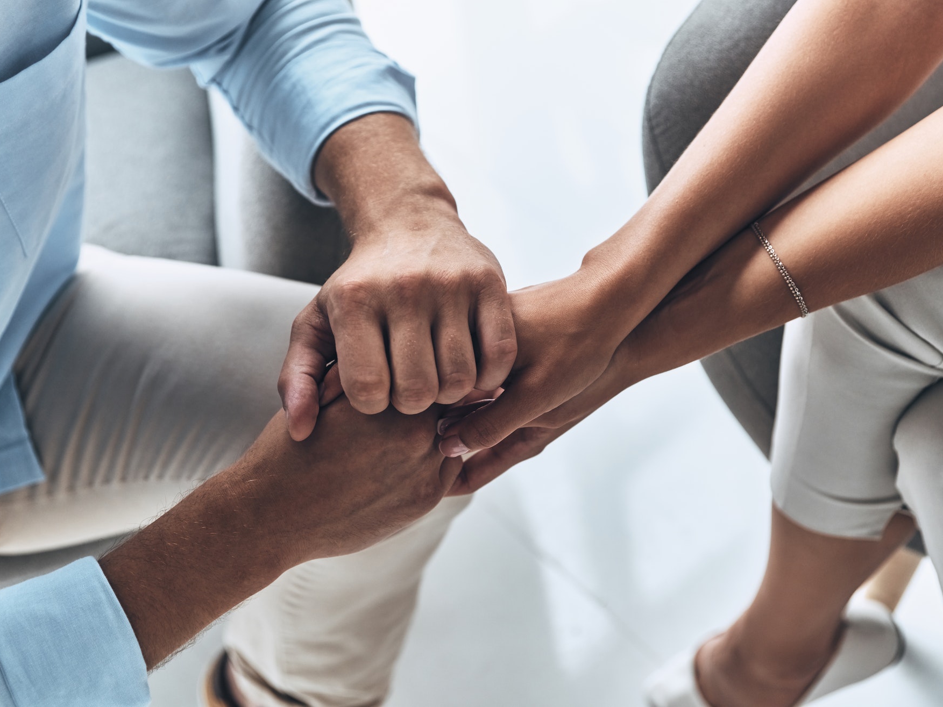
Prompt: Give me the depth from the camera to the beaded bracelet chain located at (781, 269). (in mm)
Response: 731 millimetres.

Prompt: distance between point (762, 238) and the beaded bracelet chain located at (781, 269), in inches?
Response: 0.9 inches.

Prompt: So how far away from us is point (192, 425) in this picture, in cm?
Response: 81.1 centimetres.

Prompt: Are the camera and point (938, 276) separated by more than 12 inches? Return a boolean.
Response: True

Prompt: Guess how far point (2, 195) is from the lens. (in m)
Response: 0.733 metres.

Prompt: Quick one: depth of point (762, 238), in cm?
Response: 74.4 centimetres.

